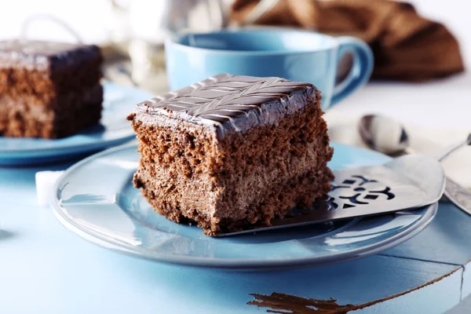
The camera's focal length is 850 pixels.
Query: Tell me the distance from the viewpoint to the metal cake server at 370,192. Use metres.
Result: 0.413 m
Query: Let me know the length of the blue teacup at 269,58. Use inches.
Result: 4.9 in
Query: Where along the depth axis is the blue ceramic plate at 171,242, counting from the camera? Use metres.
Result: 0.359 m
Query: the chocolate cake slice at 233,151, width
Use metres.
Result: 0.073 m
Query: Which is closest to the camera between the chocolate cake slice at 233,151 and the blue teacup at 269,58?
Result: the chocolate cake slice
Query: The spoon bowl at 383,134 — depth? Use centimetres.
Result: 52.2 cm
